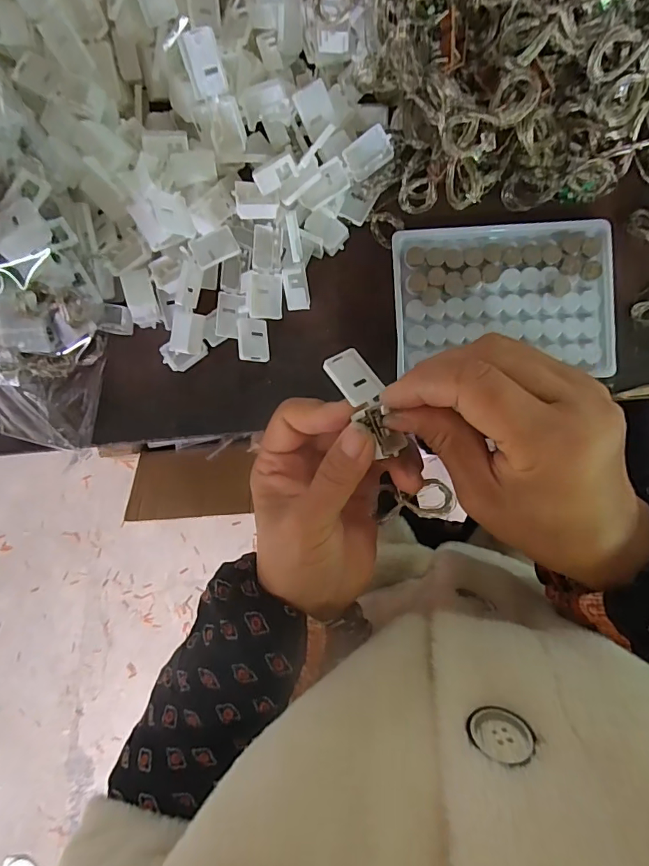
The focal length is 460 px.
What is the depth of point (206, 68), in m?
0.235
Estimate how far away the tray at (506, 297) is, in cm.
28.2
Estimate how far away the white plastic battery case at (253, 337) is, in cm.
29.1
